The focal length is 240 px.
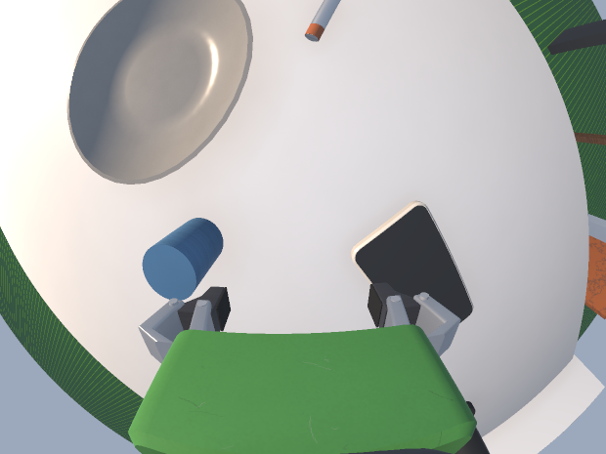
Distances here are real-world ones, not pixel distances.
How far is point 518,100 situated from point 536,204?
0.11m

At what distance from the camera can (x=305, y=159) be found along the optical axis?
158 millimetres

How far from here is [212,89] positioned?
0.444ft

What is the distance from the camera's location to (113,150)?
13.4 cm

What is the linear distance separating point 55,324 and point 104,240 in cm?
262.6

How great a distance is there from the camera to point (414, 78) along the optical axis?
141 millimetres

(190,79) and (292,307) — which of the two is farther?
(292,307)

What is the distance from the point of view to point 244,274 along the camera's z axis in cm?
18.2

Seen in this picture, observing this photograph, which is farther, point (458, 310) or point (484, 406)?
point (484, 406)

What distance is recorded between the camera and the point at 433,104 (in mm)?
147

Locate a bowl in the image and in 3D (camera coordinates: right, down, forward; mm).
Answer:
(157, 81), at (-105, -105, 133)

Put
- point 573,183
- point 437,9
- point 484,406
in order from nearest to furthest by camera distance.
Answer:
point 437,9 < point 573,183 < point 484,406

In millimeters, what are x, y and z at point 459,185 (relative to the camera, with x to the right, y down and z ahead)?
(124, -33, 164)

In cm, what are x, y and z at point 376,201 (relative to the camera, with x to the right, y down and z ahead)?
(5.2, -1.8, 16.8)

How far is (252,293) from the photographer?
18.7cm

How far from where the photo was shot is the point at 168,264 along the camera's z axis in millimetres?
119

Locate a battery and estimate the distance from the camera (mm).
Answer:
(323, 17), 119 mm

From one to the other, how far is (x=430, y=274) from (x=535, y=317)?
0.25 metres

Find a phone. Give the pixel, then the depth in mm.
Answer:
(413,259), 173 mm

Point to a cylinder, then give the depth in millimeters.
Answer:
(183,259), 118 millimeters

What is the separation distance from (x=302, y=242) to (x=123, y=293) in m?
0.18
